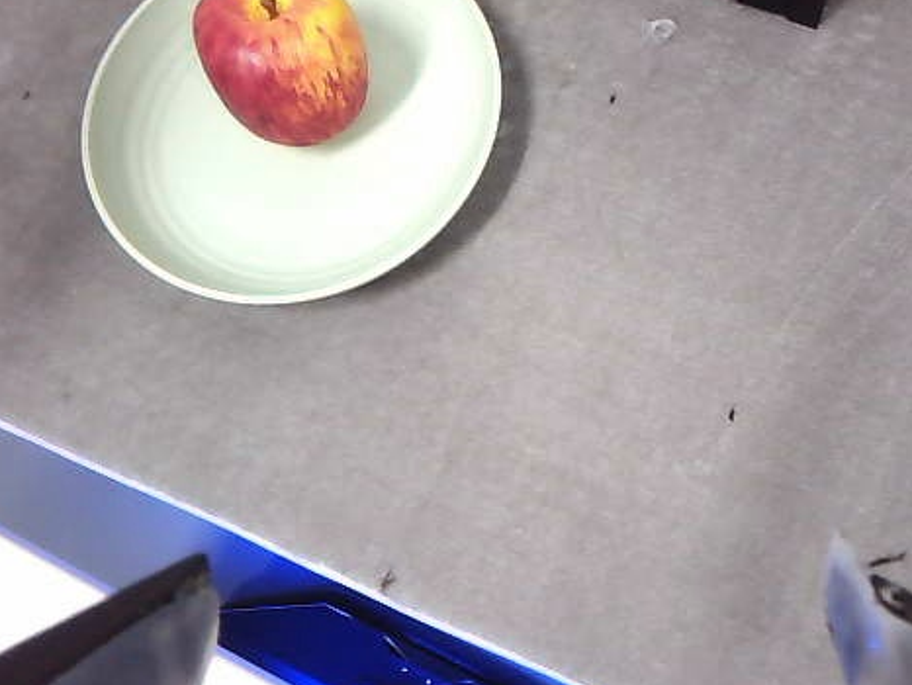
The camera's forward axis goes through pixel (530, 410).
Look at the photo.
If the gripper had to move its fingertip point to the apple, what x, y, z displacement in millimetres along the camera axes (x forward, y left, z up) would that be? (234, 105, 180)
